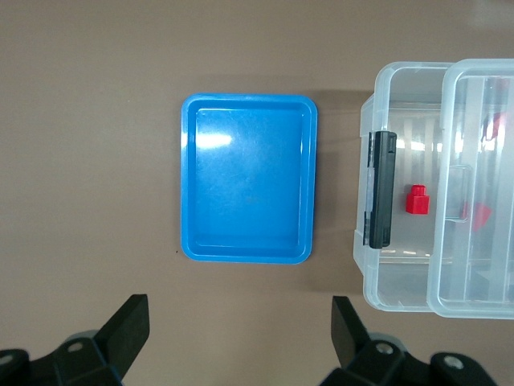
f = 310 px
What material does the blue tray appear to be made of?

It appears to be made of smooth, glossy plastic.

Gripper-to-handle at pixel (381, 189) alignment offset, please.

right by 19.5cm and up by 4.6cm

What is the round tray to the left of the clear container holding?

The tray is rectangular, and it is empty.

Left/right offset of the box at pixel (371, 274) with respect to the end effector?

right by 18.7cm

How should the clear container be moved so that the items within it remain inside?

It should be kept level and moved slowly, since its top is partly open.

